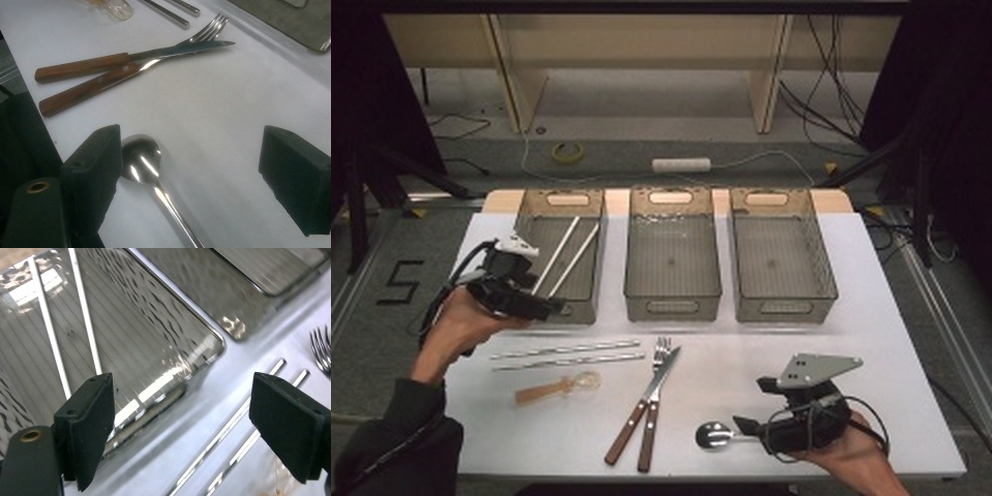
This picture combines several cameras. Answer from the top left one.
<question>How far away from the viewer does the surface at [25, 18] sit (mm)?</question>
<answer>297 mm or so.</answer>
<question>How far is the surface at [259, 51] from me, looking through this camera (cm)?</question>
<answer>Roughly 22.3 cm.</answer>
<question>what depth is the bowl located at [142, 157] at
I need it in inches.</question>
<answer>Estimated at 6.6 in.</answer>
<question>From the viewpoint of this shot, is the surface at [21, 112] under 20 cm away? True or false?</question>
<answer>false</answer>
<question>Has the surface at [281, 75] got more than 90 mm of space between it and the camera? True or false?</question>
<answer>true</answer>
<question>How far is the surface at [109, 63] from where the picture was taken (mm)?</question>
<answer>It's 224 mm away.</answer>
